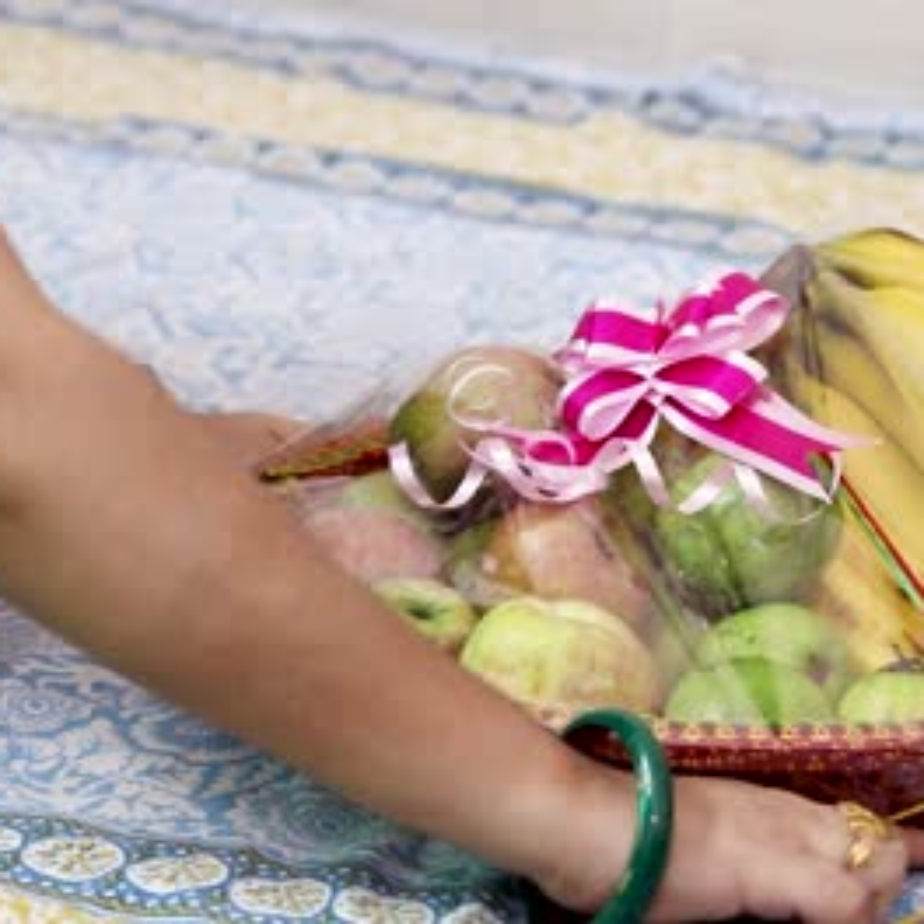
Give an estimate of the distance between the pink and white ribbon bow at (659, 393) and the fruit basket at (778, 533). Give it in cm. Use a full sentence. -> The distance of the pink and white ribbon bow at (659, 393) from the fruit basket at (778, 533) is about 7.3 cm.
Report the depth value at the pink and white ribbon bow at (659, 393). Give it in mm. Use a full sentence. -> In camera coordinates, the pink and white ribbon bow at (659, 393) has a depth of 1771 mm.
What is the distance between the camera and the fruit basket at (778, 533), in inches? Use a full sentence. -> From the viewpoint of this photo, the fruit basket at (778, 533) is 69.1 in away.
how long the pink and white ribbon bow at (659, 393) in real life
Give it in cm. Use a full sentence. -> From one end to the other, the pink and white ribbon bow at (659, 393) is roughly 18.2 cm.
